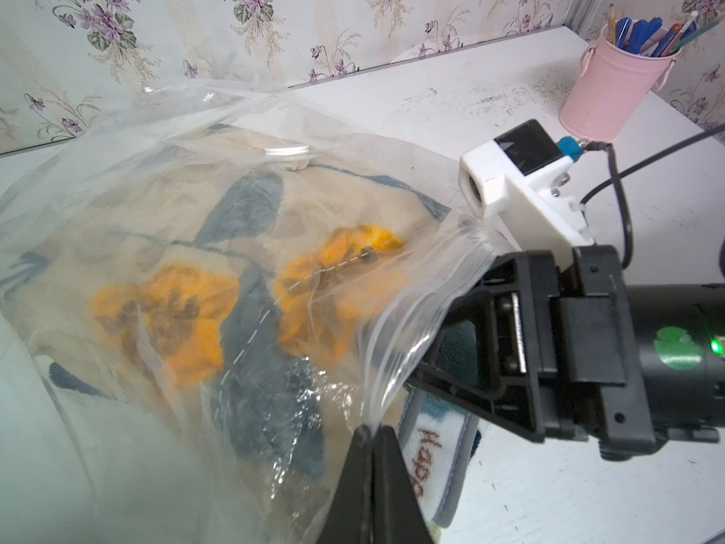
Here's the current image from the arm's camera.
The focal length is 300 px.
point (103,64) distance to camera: 476 millimeters.
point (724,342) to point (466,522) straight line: 226 millimeters.
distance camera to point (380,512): 66 millimeters.
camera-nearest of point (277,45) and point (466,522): Point (466,522).
